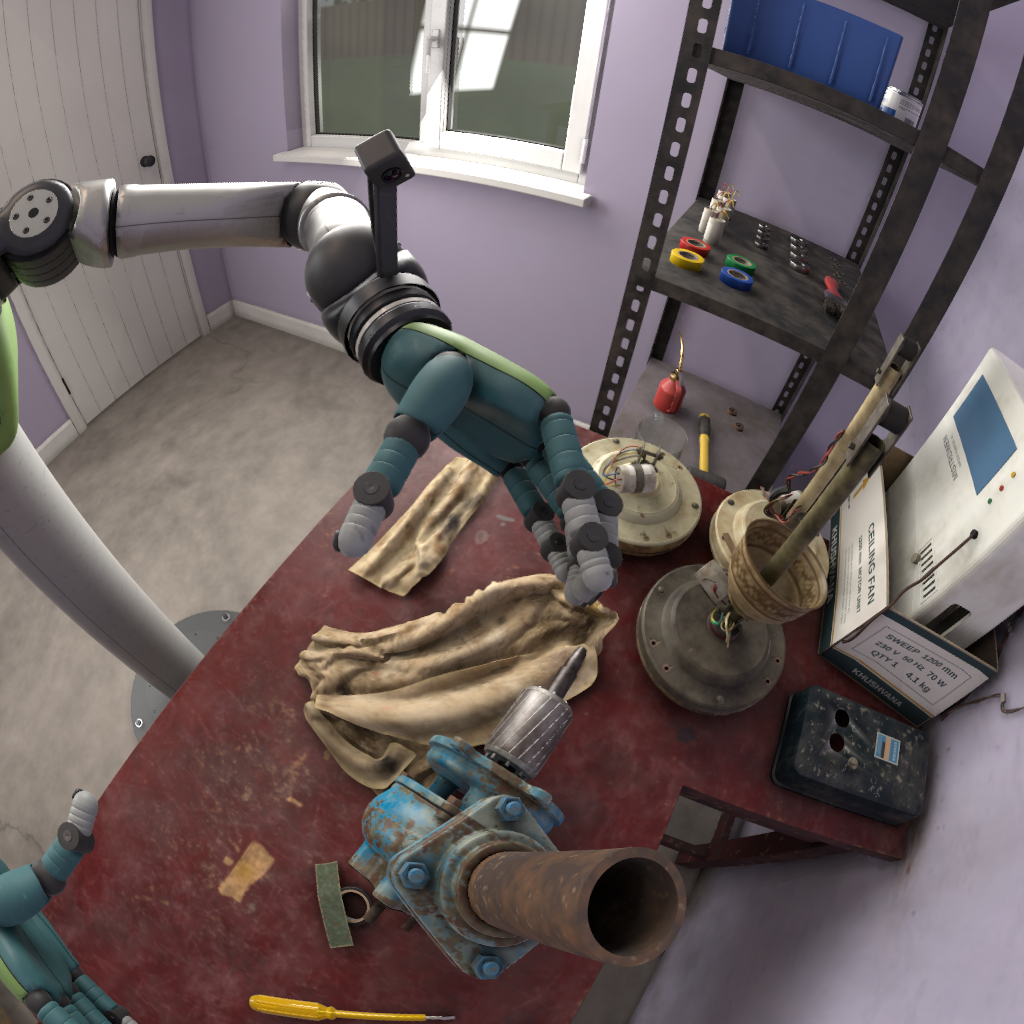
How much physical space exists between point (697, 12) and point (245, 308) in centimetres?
260.5

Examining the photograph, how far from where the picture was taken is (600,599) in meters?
0.694

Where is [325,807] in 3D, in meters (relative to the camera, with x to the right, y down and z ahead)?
(-0.210, 0.333, 0.487)

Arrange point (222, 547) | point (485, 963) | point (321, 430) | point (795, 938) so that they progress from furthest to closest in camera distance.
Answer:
point (321, 430)
point (222, 547)
point (795, 938)
point (485, 963)

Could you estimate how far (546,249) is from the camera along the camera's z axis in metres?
1.483

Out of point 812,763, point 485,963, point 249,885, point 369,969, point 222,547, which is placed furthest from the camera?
point 222,547

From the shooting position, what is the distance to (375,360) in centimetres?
27.6

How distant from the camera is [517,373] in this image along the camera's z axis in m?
0.251

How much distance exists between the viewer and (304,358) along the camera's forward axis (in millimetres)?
2202

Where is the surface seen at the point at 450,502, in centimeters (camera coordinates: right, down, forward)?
(-9.1, -1.4, 75.7)

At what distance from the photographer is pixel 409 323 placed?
0.875 feet

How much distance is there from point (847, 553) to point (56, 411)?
279.0cm

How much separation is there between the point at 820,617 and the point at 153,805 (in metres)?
0.974

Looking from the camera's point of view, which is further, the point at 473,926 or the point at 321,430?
the point at 321,430

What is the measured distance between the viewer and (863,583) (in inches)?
23.95

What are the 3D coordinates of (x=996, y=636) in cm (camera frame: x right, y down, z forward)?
(70.6, 18.1, 49.7)

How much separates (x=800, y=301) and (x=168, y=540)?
6.359ft

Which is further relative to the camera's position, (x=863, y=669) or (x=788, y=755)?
(x=863, y=669)

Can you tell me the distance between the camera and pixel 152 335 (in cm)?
199.1

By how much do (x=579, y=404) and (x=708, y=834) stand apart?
149.5cm

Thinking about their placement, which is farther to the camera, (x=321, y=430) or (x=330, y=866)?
(x=321, y=430)

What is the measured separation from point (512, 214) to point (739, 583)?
4.615ft

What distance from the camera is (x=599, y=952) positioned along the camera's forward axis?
132 millimetres
